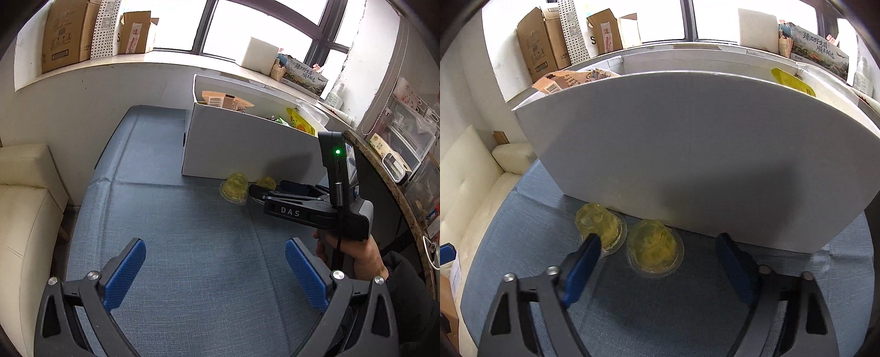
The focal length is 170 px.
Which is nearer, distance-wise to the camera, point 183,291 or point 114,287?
point 114,287

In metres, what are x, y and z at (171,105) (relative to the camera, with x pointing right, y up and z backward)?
(-0.131, 0.242, -0.427)

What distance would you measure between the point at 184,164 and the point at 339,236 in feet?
0.739

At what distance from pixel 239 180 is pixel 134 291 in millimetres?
203

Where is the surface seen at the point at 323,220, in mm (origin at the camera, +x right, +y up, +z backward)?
(106, -30, -144)

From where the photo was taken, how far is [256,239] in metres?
0.222

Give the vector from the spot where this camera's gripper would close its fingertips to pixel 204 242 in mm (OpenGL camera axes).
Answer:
(-16, -29, -70)

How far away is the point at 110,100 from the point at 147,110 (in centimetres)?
12.9

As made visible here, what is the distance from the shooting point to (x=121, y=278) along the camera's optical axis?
0.070 meters

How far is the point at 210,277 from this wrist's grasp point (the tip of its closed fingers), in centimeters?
7.6

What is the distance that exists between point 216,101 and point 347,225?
8.69 inches

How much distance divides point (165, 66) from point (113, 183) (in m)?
0.333

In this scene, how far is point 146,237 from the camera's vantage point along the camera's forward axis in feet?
0.602

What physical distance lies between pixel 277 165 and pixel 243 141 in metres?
0.082

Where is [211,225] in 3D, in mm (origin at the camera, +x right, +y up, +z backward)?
(-8, -46, -219)

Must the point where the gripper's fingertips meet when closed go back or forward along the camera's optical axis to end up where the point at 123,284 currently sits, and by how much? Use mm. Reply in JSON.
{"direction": "back", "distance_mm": 60}

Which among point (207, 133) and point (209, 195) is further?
point (209, 195)

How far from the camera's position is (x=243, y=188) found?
0.821 feet

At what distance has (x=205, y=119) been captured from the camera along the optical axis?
19.5 cm

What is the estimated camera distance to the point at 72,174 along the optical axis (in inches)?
20.36

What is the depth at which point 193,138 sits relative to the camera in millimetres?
215

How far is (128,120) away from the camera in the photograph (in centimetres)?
33.9

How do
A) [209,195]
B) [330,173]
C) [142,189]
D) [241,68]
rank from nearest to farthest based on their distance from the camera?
[330,173]
[142,189]
[209,195]
[241,68]

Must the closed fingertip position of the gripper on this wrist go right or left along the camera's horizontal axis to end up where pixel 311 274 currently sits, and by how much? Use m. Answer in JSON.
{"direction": "right", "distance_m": 0.050}

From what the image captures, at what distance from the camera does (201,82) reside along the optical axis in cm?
32.3

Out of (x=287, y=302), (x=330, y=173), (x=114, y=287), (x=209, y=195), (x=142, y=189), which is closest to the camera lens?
(x=114, y=287)

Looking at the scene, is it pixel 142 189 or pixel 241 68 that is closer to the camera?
pixel 142 189
